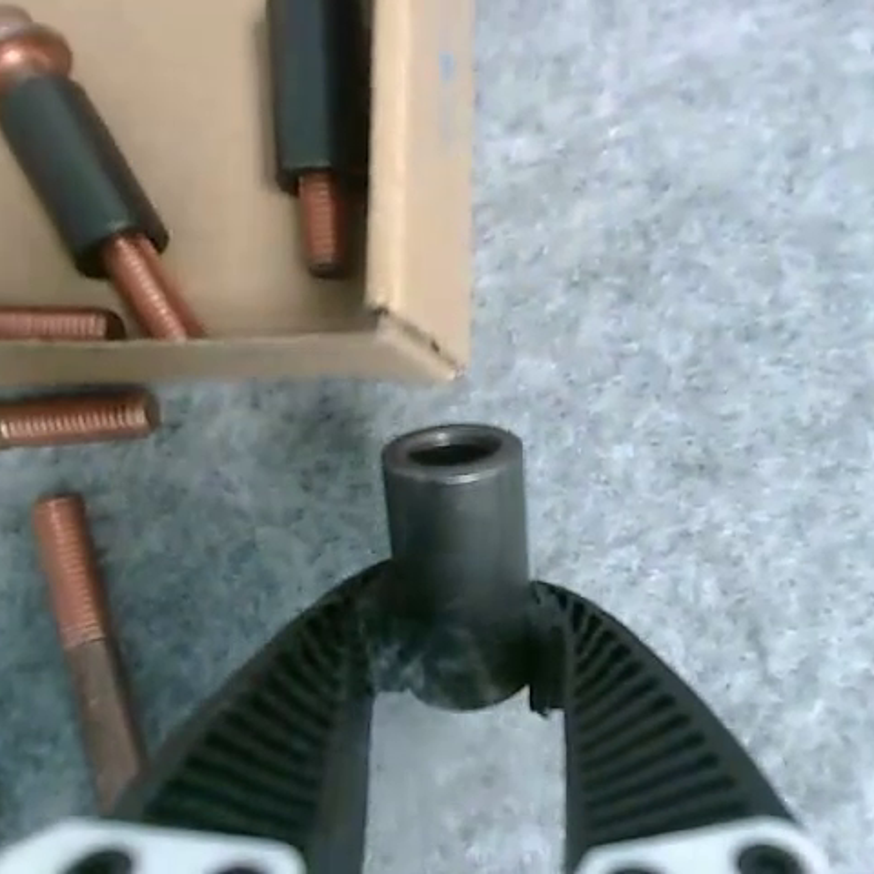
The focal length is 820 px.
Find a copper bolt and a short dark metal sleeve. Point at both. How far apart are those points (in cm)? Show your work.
Copper bolt: at (321, 195), depth ≈ 15.1 cm
Short dark metal sleeve: at (86, 186), depth ≈ 15.2 cm
Offset across the image ≈ 4.3 cm
Depth offset = 15.2 − 15.1 = 0.1 cm
Total distance = √(offset across the image² + depth offset²) = √(4.3² + 0.1²) = 4.3 cm
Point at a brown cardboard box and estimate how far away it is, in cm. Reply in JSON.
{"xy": [172, 68], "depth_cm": 16.7}
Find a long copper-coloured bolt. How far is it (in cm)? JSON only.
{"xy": [115, 751], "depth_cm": 15.4}
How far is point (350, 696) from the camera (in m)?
0.098
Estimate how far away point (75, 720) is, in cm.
16.3
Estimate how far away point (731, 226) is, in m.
0.154
